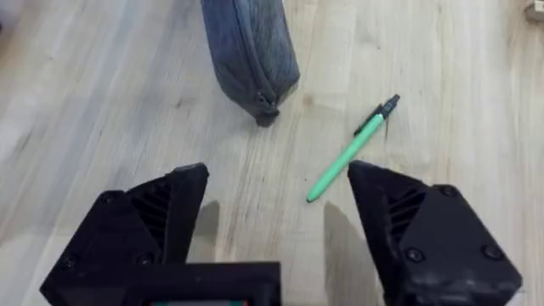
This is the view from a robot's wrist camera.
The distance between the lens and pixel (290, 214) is twenty-eight centimetres.
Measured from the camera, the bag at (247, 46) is twenty-four centimetres away.
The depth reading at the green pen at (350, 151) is thirty centimetres.
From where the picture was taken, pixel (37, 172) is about twenty-eight centimetres away.
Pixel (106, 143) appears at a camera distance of twenty-nine centimetres.
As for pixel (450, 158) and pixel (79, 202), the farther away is pixel (450, 158).
